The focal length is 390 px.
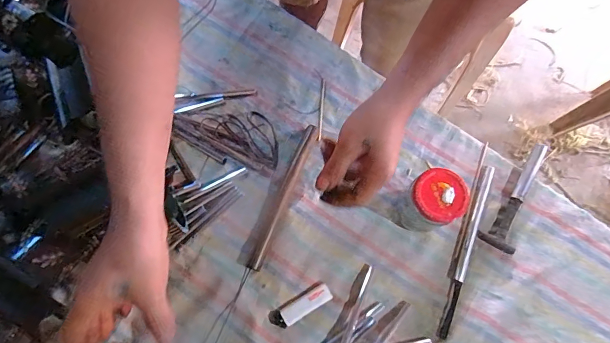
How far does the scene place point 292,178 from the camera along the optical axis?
54.3 centimetres

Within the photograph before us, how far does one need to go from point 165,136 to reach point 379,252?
316mm

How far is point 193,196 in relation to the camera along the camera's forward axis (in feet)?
1.75

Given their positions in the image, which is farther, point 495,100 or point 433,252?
point 495,100

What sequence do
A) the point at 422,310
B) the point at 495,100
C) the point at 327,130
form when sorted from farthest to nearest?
the point at 495,100, the point at 327,130, the point at 422,310

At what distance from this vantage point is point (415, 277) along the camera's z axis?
523 mm

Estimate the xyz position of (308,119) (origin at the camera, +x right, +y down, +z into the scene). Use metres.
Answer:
(0.005, -0.077, 0.579)

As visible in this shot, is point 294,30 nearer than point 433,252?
No

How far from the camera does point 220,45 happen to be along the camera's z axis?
1.993ft

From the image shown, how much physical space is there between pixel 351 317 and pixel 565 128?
0.99 metres

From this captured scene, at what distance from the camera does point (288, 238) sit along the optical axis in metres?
0.53

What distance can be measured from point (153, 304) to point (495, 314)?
1.390 feet

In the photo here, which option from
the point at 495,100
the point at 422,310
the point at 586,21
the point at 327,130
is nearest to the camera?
the point at 422,310

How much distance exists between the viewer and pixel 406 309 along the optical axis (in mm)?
510

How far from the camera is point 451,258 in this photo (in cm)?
53.2

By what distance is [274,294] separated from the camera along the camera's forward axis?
0.50 meters

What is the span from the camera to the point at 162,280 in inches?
13.37

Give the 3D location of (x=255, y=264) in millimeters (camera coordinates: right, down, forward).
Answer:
(-64, 120, 507)

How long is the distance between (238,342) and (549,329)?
1.325ft

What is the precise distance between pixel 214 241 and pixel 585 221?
50.9 cm

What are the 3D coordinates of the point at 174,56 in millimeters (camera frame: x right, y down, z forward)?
(-119, -105, 358)

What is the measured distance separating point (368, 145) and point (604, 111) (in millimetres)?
921

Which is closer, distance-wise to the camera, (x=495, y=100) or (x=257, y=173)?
(x=257, y=173)
